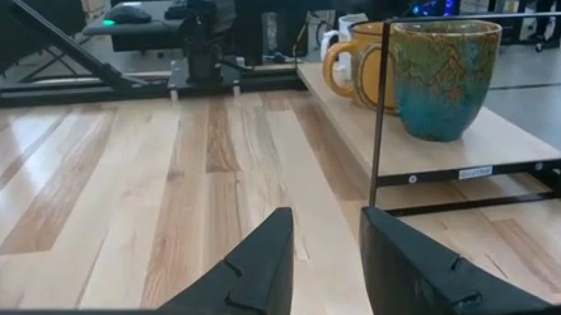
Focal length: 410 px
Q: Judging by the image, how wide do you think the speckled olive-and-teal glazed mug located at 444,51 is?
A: 9.1 cm
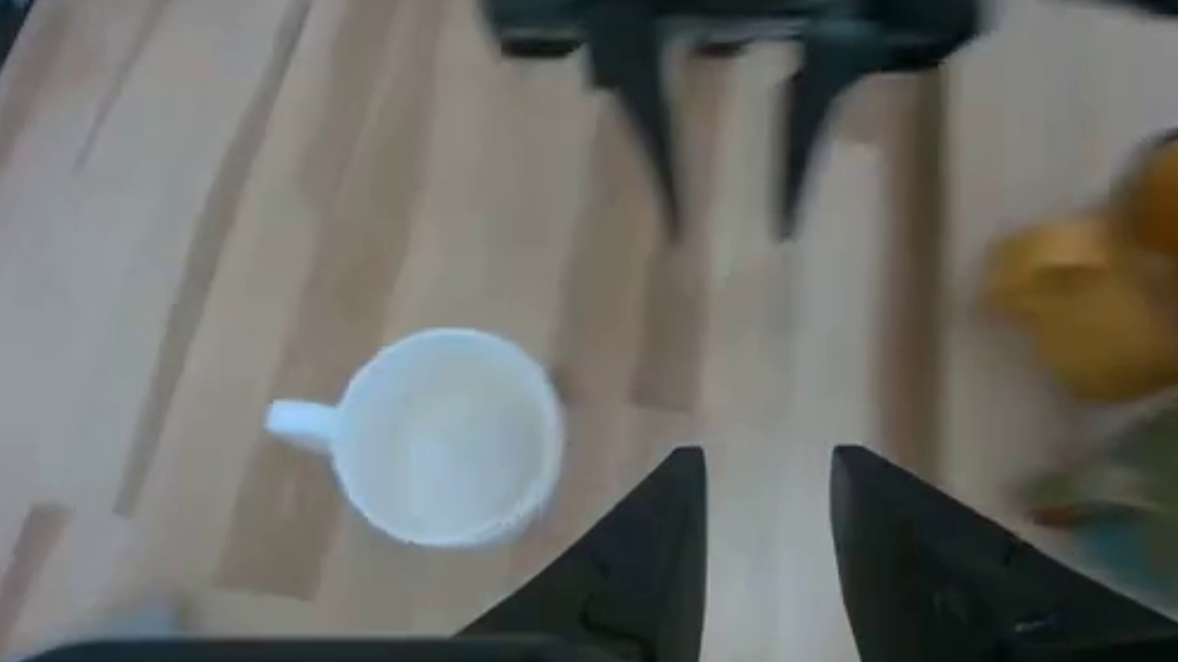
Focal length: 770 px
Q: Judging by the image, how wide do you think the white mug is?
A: 8.6 cm
